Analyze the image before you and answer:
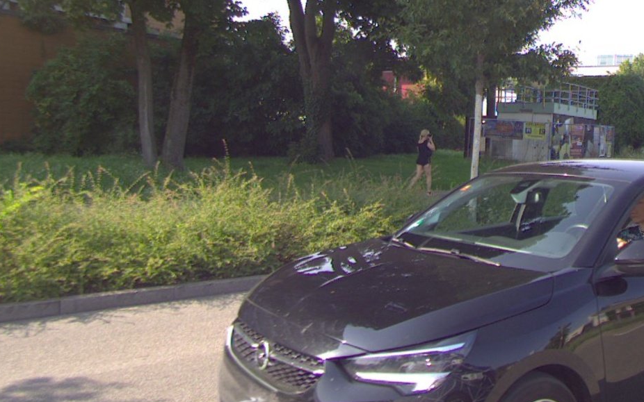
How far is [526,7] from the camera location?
30.3 feet

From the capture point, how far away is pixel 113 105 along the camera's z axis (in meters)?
24.2

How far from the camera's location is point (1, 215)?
23.7ft

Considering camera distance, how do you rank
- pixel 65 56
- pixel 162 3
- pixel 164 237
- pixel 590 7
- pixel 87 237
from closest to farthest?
1. pixel 87 237
2. pixel 164 237
3. pixel 590 7
4. pixel 162 3
5. pixel 65 56

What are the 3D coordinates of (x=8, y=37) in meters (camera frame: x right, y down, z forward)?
(-10.09, -5.25, 24.46)

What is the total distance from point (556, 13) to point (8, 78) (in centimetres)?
1980

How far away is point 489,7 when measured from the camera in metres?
9.44

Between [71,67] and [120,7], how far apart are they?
12226 millimetres

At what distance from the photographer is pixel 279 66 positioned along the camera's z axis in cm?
2575

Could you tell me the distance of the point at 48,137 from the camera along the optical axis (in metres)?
24.5

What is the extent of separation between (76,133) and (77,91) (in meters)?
1.31

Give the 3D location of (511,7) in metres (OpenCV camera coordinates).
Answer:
(2.63, -2.59, 9.20)

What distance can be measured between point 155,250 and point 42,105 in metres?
19.1

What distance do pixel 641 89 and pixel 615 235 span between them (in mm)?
44959

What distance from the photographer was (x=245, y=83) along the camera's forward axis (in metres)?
28.1

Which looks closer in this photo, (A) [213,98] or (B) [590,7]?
(B) [590,7]

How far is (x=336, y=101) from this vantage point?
84.4 feet

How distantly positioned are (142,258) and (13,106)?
19.7 m

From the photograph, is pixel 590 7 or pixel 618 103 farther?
pixel 618 103

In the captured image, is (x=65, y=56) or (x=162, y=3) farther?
(x=65, y=56)

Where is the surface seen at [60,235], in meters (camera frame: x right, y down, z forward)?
(-2.50, 0.31, 7.35)

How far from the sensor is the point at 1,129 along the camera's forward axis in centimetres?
2461

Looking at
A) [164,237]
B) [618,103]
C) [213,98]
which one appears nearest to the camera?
[164,237]
